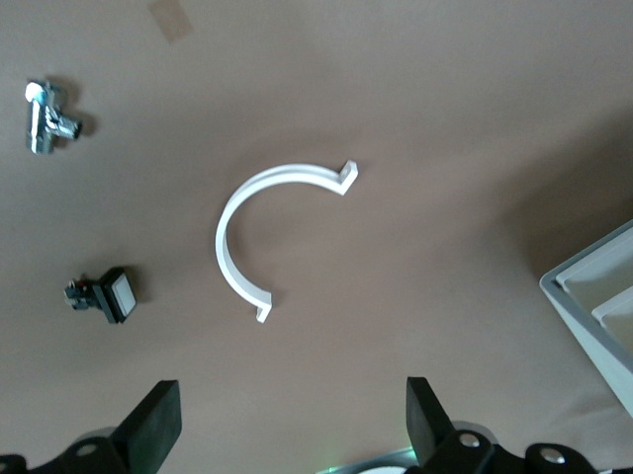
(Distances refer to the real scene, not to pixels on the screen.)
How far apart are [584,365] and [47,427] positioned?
740mm

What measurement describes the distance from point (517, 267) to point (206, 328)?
1.221 feet

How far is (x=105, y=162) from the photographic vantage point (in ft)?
1.128

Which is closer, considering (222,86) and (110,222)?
(222,86)

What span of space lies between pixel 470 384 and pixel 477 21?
0.456 m

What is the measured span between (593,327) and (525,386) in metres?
0.218

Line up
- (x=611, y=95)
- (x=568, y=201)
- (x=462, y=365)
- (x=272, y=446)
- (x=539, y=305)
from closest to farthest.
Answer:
(x=611, y=95), (x=568, y=201), (x=539, y=305), (x=462, y=365), (x=272, y=446)

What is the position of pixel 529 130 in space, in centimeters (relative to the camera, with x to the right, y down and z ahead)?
(20.4, -10.8, 37.0)

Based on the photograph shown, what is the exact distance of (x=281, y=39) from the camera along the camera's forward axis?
311 millimetres

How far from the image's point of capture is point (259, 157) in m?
0.356

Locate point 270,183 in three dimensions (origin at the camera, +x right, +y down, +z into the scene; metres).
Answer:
(-0.046, -0.054, 0.357)

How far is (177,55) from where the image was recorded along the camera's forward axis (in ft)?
1.015

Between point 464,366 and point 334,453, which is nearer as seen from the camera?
point 464,366

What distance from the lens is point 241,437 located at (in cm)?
54.6

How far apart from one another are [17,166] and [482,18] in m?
0.423

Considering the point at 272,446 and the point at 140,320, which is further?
the point at 272,446

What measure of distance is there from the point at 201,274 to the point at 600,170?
1.429ft

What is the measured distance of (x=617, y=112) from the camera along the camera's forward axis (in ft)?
1.213

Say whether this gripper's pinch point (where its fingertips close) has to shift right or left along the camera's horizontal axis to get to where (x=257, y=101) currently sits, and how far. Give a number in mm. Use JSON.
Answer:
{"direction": "left", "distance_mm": 43}

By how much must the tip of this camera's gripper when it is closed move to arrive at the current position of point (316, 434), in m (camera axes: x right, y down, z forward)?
(0.005, 0.220, 0.394)

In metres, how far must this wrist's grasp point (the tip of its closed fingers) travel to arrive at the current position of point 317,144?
0.244

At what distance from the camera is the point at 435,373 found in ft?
1.714

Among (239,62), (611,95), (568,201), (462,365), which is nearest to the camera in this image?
(239,62)

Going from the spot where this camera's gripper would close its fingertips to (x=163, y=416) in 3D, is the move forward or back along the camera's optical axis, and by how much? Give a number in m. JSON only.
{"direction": "back", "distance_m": 0.030}

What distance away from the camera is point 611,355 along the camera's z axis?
35.6 cm

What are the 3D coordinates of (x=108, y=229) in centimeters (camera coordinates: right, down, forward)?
(-20.8, -1.2, 37.5)

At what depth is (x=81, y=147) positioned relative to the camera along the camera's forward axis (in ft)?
1.101
